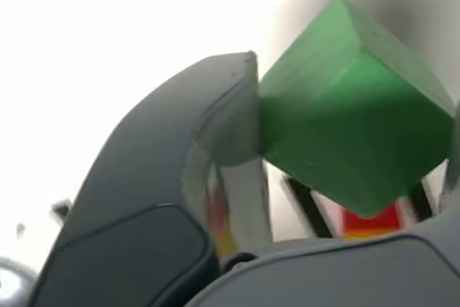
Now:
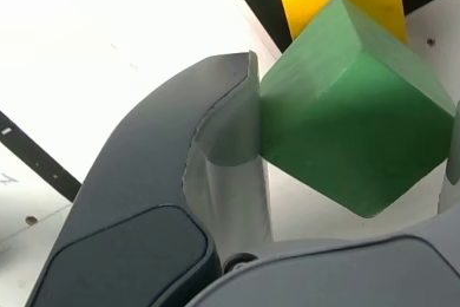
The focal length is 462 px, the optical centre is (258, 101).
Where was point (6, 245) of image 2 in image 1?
out of view
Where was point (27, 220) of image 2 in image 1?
out of view
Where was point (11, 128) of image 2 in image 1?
hidden
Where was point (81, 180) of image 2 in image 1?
hidden
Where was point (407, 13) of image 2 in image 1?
hidden
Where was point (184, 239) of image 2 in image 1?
on the gripper
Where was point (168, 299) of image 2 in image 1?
on the gripper
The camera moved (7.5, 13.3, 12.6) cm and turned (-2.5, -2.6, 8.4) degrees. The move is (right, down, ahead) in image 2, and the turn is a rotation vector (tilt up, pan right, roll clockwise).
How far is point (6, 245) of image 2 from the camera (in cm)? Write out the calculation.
Same point in image 1: out of view, so can't triangulate
Estimated depth ≈ 35.4 cm
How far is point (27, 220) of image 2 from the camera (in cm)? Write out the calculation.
Same point in image 1: out of view, so can't triangulate
Estimated depth ≈ 33.9 cm
